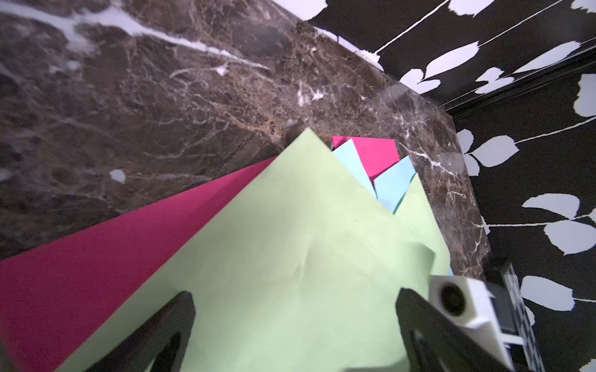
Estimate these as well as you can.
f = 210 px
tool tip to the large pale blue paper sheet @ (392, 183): 23.0 centimetres
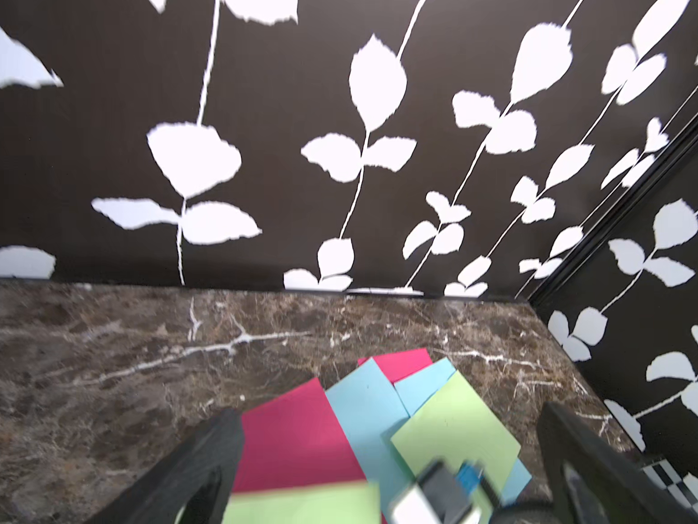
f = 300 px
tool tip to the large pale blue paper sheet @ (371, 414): 39.9 centimetres
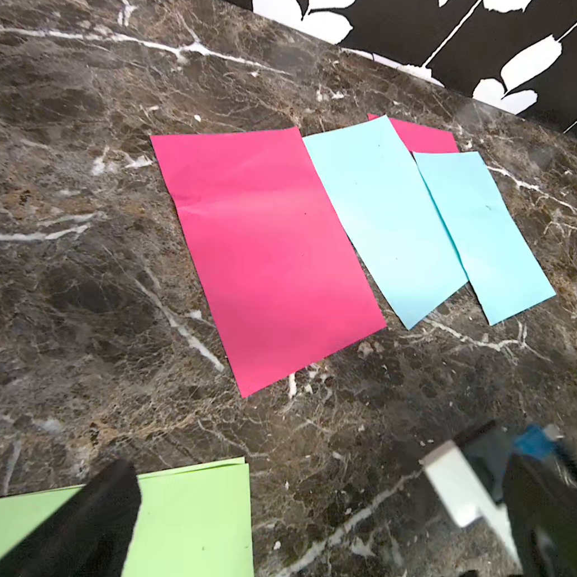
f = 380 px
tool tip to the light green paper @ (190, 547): 17.3 centimetres
